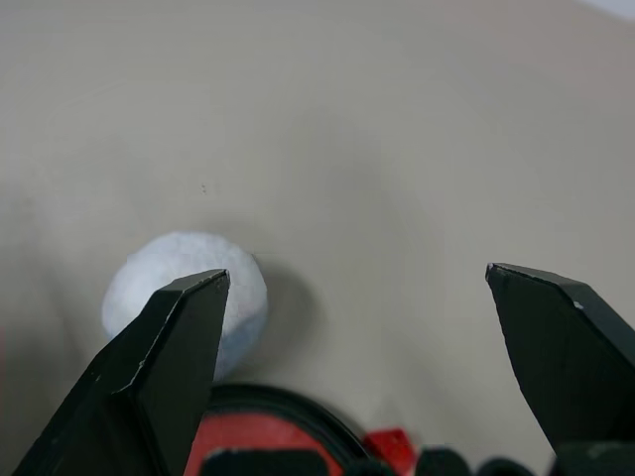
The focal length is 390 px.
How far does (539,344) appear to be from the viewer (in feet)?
0.261

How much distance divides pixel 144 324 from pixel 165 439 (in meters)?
0.019

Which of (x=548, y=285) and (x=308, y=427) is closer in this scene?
(x=548, y=285)

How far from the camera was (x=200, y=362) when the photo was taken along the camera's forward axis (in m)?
0.082

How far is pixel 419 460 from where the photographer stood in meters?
0.050

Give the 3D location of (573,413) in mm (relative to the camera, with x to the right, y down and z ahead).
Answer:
(47, 31, 69)

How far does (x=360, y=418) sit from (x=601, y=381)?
147 millimetres

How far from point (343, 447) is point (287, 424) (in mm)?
28

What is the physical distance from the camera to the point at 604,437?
62 mm

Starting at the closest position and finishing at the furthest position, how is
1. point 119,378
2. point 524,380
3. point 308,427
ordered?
point 119,378 < point 524,380 < point 308,427

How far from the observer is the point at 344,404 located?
0.197 meters

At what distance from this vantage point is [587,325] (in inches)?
2.63

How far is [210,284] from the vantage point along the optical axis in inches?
3.56

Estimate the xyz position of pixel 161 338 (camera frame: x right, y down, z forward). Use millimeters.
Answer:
(-25, 17, 66)

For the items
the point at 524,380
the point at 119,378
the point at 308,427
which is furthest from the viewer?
the point at 308,427

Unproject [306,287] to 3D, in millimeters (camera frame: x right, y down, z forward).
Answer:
(-4, 30, 233)

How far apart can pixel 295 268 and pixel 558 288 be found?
0.175m

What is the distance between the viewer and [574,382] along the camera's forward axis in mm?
69

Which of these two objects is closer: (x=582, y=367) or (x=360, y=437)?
(x=582, y=367)

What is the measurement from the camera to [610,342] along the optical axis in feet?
0.206

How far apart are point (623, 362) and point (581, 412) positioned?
13 millimetres

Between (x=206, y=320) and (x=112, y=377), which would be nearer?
(x=112, y=377)

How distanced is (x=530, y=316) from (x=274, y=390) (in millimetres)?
143
